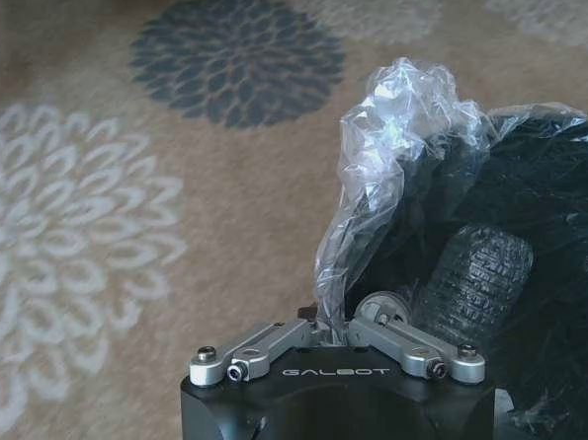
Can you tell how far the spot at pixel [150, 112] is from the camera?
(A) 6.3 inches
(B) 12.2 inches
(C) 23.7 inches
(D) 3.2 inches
(C)
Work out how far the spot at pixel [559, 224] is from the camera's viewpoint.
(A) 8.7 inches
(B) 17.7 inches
(A)
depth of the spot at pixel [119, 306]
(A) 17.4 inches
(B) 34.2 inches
(A)
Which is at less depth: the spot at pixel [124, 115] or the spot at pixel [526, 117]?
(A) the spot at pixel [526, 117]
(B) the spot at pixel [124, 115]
(A)
